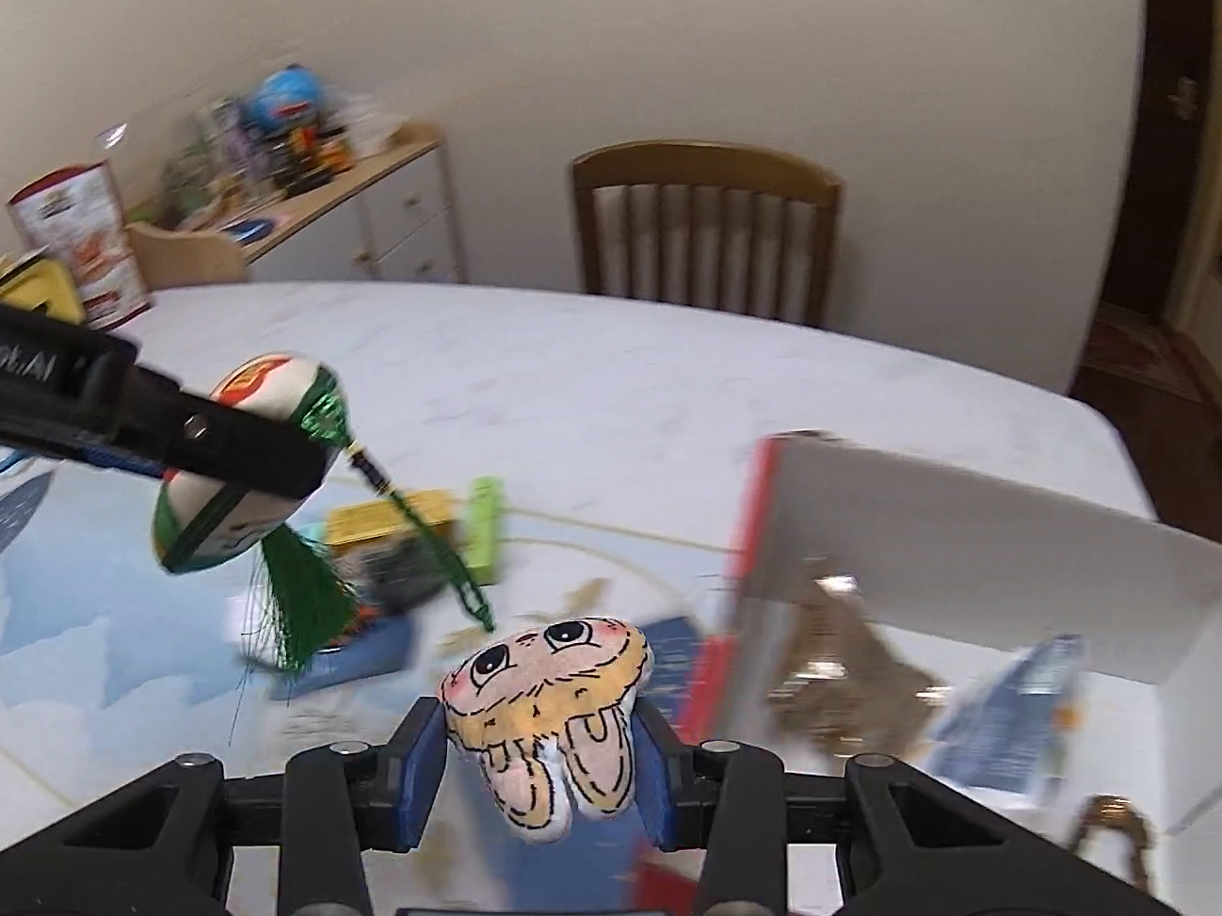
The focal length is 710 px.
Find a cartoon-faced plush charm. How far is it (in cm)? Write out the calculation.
Position in the image: (542, 706)
Edges: (479, 762), (637, 692)
Size in the image = √((637 - 479)² + (762 - 692)²) = 173 px
True size ≈ 3.2 cm
Depth = focal length × true size / size in the image = 710 × 3.2 / 173 = 13.1 cm
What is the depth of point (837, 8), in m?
0.81
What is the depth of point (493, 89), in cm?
110.9
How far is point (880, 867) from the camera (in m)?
0.06
